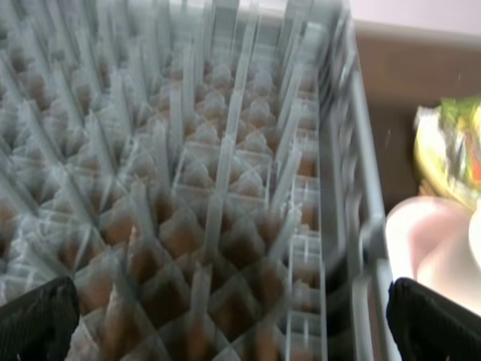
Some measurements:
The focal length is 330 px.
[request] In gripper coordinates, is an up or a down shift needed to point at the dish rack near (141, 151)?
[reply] down
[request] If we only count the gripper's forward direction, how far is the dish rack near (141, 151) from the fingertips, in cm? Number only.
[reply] 24.3
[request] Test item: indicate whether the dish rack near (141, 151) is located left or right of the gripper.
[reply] left
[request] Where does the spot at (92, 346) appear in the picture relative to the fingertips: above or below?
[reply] below
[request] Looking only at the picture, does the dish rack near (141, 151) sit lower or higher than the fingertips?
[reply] higher
